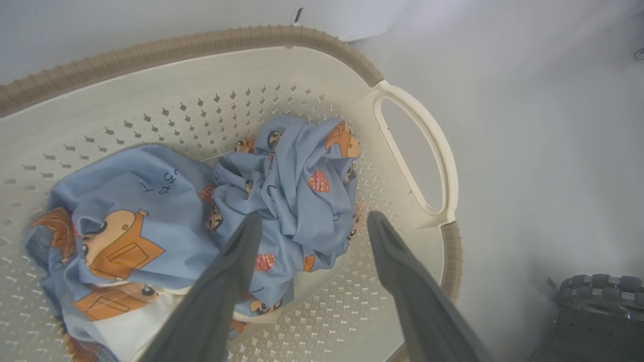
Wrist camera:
> Pixel (442,256) or pixel (396,216), farther from camera? Return JSON.
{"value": "pixel (396,216)"}
> Who's closer to the camera, pixel (315,301) or pixel (471,78)? Return JSON.
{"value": "pixel (315,301)"}
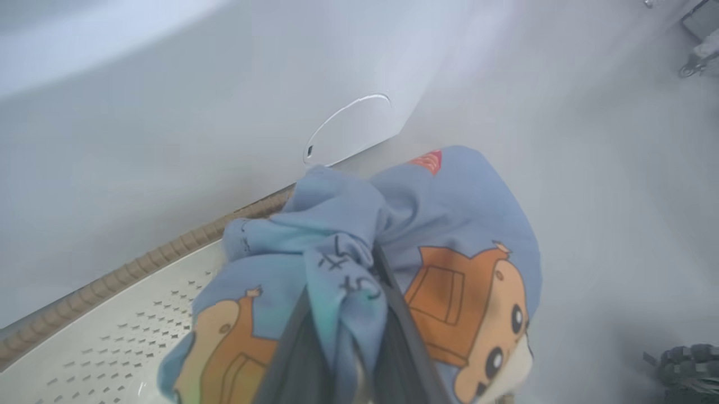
> Pixel (162,48) or pixel (453,140), farther from camera? Return JSON.
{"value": "pixel (453,140)"}
> Who's closer to the camera, pixel (110,47) or pixel (540,348)? Return JSON.
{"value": "pixel (110,47)"}
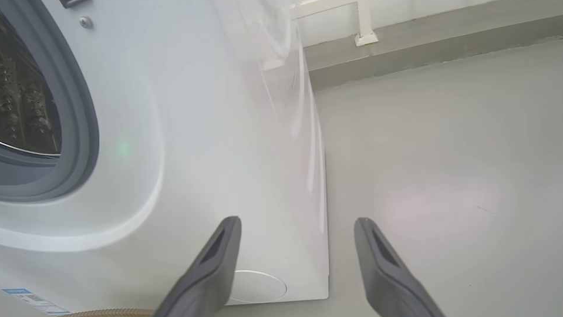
> Pixel (411,59) or pixel (265,203), farther from camera? Return JSON.
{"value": "pixel (411,59)"}
> Who's closer to the camera, pixel (101,233) or pixel (56,32)? Return JSON.
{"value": "pixel (56,32)"}
